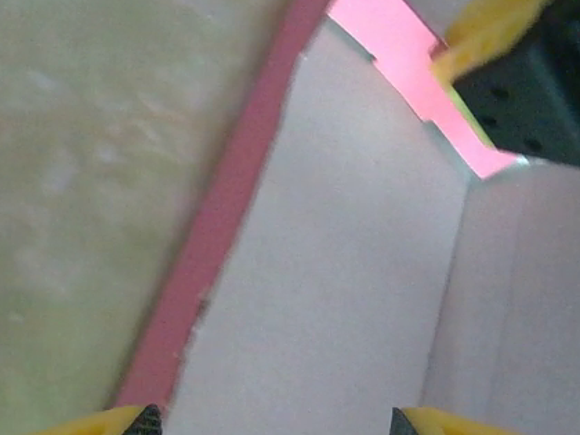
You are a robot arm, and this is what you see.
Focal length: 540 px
How far does the spot at pixel (414, 337) lie from the point of view of this shot?
Answer: 23.2 cm
Estimate the distance from the camera to the spot at pixel (234, 32).
Answer: 18.9 cm
What's the camera depth reading for the spot at pixel (10, 334)?
Answer: 12.9 cm
How far back from the lens is the spot at pixel (394, 53)?
Answer: 23.3 cm
